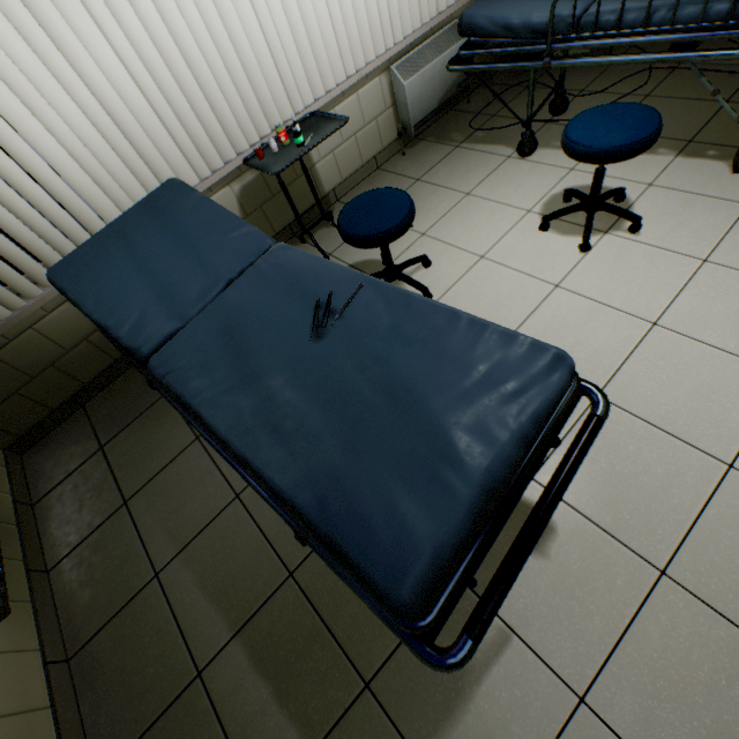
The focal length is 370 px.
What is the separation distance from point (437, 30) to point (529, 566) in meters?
3.88

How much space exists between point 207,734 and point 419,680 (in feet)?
2.74

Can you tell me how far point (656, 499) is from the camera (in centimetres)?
141

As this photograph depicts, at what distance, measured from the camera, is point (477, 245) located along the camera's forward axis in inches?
95.4

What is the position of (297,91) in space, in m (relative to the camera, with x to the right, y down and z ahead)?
(-0.47, -1.82, 2.43)

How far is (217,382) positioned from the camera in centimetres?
122

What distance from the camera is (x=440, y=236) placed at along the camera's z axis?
2.57m

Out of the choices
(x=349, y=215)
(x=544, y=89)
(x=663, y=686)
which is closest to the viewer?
(x=663, y=686)

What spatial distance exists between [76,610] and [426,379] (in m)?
2.10

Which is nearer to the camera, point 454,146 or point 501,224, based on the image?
point 501,224

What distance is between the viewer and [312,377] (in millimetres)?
1130

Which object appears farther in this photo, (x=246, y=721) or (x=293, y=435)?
(x=246, y=721)

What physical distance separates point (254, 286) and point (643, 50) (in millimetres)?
4099

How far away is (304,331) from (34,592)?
1936 mm

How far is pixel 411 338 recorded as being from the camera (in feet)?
3.63

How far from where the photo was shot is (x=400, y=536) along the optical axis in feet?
2.63

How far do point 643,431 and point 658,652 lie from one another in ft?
2.55

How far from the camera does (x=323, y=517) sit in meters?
0.87

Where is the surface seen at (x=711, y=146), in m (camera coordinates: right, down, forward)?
(2.17, -1.42, 2.34)

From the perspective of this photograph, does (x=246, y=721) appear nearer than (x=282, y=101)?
Yes

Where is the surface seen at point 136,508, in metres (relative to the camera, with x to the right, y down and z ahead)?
(-1.27, 0.76, 2.02)

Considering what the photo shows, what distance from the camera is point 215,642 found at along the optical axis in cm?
155

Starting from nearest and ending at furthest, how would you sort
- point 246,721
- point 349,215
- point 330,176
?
point 246,721 → point 349,215 → point 330,176
